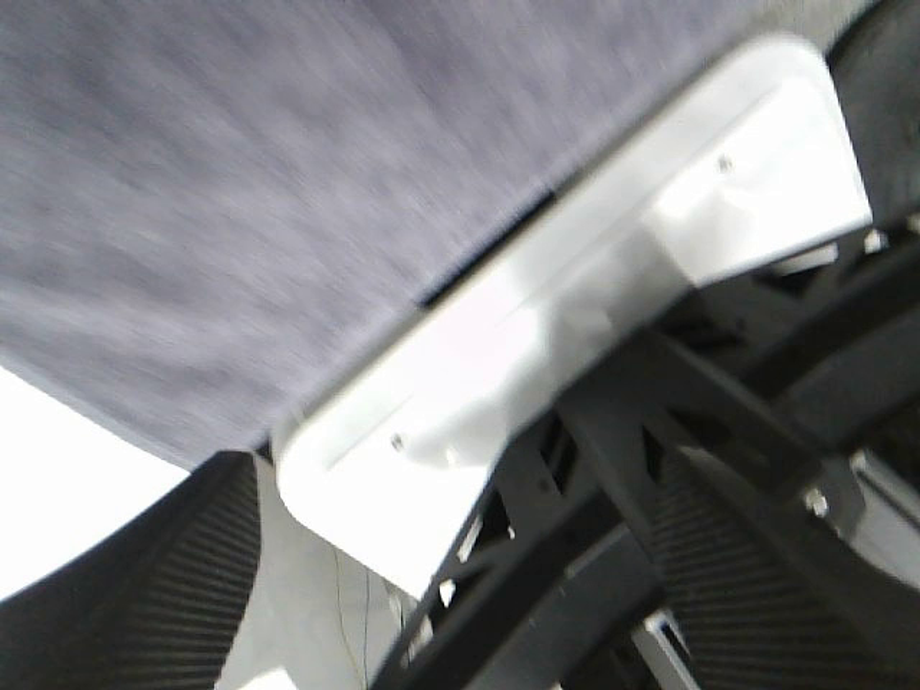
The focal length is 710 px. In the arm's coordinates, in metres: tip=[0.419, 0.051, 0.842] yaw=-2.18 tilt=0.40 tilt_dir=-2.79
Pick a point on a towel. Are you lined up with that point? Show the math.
Towel: at (289, 173)
Spot straight below the gripper: (334, 229)
Error right in the picture ≈ -0.011 m
Error up in the picture ≈ 0.018 m
Picture right, in the arm's axes = (cos(yaw), sin(yaw)) = (cos(-2.18), sin(-2.18)) = (-0.572, -0.820)
Picture up, in the arm's axes = (-sin(yaw), cos(yaw)) = (0.820, -0.572)
Move = error right · picture right + error up · picture up = -0.011 · (-0.572, -0.820) + 0.018 · (0.820, -0.572) = (0.021, -0.001) m
New position = tip + move = (0.419, 0.051) + (0.021, -0.001) = (0.440, 0.050) m
Length of the move = √(0.021² + (-0.001)²) = 0.021 m
Lined up (within 0.02 m)? 0.021 ≥ 0.02, so no
